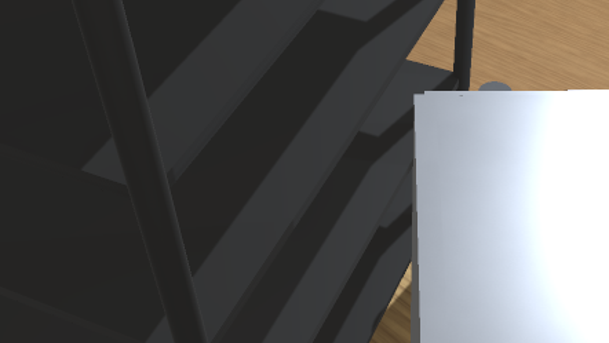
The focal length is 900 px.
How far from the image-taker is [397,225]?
946 millimetres

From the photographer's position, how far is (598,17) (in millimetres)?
2375

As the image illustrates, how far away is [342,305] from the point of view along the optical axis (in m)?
0.88

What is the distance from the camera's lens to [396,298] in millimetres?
892

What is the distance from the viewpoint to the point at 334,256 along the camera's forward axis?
74.5 centimetres

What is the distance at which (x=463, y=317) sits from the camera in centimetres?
40.6

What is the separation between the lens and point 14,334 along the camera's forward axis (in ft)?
2.36

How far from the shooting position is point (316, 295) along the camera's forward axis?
0.72 meters

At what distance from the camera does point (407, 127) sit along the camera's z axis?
33.33 inches
